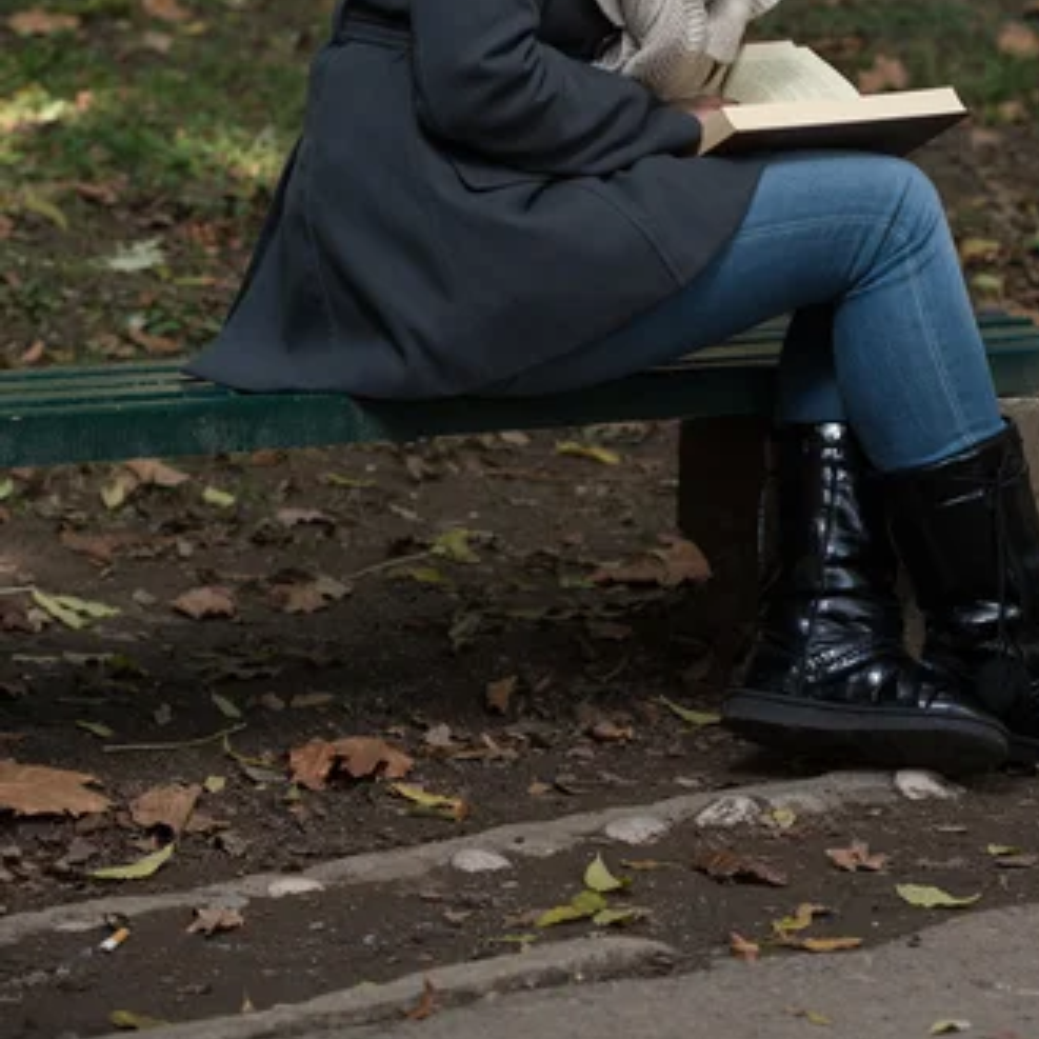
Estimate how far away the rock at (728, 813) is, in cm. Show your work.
Endpoints: (696, 816), (762, 811)
Actual size ≈ 8.8 cm
Apparent size = √((762 - 696)² + (816 - 811)²) = 66 px
Focal length ≈ 4700 px
Distance from the camera = focal length · actual size / apparent size = 4700 · 8.8 / 66 = 626.7 cm
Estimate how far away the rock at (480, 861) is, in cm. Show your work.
Endpoints: (451, 867), (509, 859)
Actual size ≈ 7.4 cm
Apparent size = √((509 - 451)² + (867 - 859)²) = 59 px
Distance from the camera = focal length · actual size / apparent size = 4700 · 7.4 / 59 = 589.5 cm
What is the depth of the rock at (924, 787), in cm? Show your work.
Endpoints: (893, 785), (954, 786)
Actual size ≈ 8.5 cm
Apparent size = √((954 - 893)² + (786 - 785)²) = 61 px
Distance from the camera = focal length · actual size / apparent size = 4700 · 8.5 / 61 = 654.9 cm
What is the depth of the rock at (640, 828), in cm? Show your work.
Endpoints: (603, 832), (669, 828)
Actual size ≈ 8.6 cm
Apparent size = √((669 - 603)² + (832 - 828)²) = 66 px
Distance from the camera = focal length · actual size / apparent size = 4700 · 8.6 / 66 = 612.4 cm
